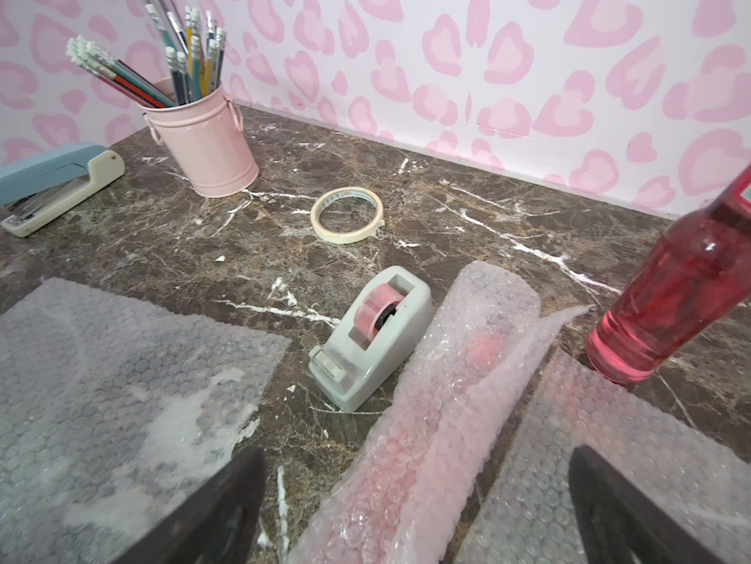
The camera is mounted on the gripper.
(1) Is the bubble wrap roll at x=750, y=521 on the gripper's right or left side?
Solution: right
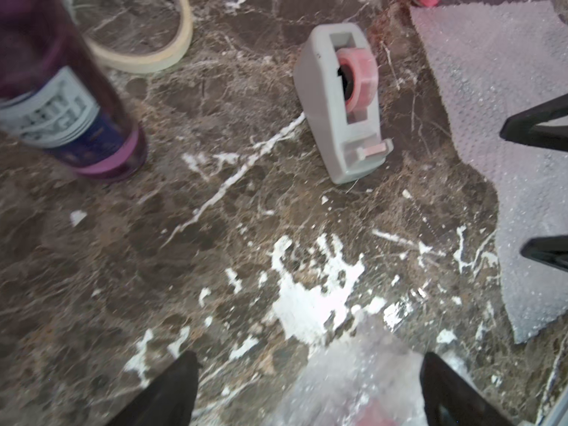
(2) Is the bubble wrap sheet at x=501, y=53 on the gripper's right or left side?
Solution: right
